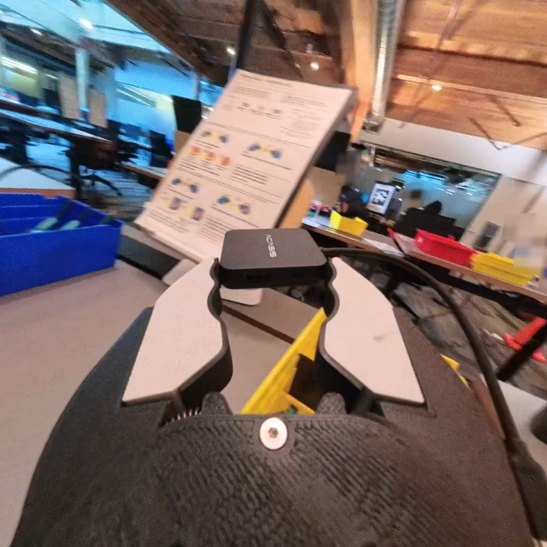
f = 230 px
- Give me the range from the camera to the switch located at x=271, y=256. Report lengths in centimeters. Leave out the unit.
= 12.8
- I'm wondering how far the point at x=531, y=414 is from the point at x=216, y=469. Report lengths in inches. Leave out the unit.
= 25.5
